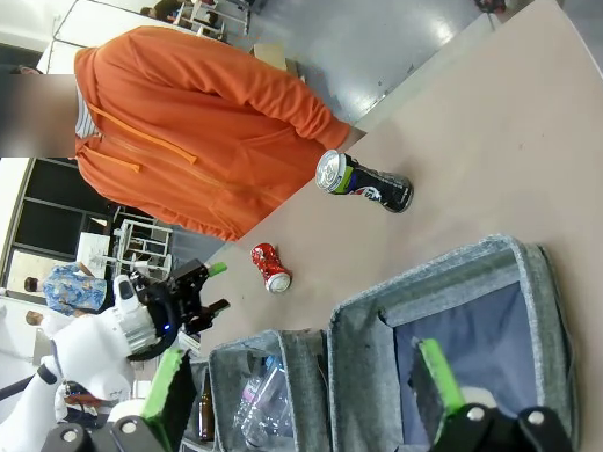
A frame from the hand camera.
<question>Where along the depth axis is the spot at pixel [56, 84], counting from the camera in inches?</question>
<answer>29.9 inches</answer>
<question>Estimate the distance that separates the spot at pixel [166, 74] and the spot at pixel [488, 227]. [inches]</question>
<answer>27.0 inches</answer>
<question>distance from camera to the spot at pixel [232, 196] in inches?</question>
<answer>39.2 inches</answer>
<question>Which one's nearer, the spot at pixel [356, 421] or the spot at pixel [285, 63]?</question>
<answer>the spot at pixel [356, 421]</answer>
<question>Camera distance of the spot at pixel [488, 227] in inches?</question>
<answer>17.8 inches</answer>
<question>I'd like the distance from the camera to the spot at pixel [166, 74]. [inches]</question>
<answer>31.4 inches</answer>
<question>Let me know the depth of the spot at pixel [397, 115]. [inches]</question>
<answer>25.1 inches</answer>
